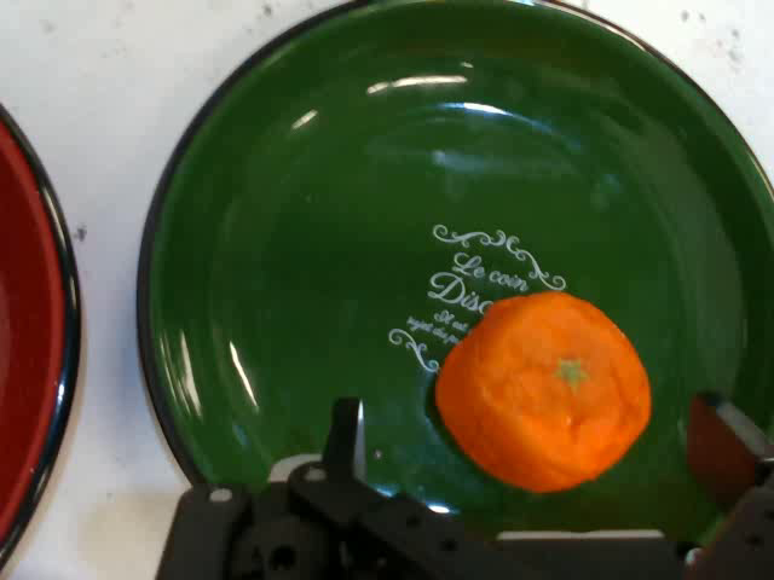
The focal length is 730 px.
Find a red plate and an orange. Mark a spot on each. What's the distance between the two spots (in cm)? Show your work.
Red plate: pixel (23, 363), depth ≈ 23.3 cm
Orange: pixel (543, 390), depth ≈ 21.5 cm
Offset across the image ≈ 16.1 cm
Depth offset = 23.3 - 21.5 = 1.8 cm
Distance = √(offset across the image² + depth offset²) = √(16.1² + 1.8²) = 16.2 cm
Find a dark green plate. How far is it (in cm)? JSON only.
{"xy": [302, 242], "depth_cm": 26.6}
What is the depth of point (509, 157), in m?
0.28
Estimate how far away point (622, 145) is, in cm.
28.3
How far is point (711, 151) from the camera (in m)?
0.27
